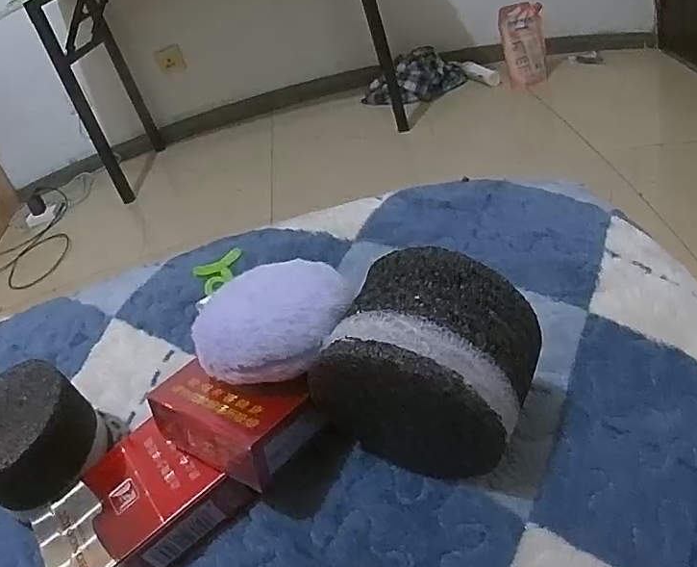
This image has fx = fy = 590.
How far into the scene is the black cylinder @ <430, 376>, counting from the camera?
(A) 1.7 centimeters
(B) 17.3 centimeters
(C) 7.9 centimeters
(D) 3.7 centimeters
B
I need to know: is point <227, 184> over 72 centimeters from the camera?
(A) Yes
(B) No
A
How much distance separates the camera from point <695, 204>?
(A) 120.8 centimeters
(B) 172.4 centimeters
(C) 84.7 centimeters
A
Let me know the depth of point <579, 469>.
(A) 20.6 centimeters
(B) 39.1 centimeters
A
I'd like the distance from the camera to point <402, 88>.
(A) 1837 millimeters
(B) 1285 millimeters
A
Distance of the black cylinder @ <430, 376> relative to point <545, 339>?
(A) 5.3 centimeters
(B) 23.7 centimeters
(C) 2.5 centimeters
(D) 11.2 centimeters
D
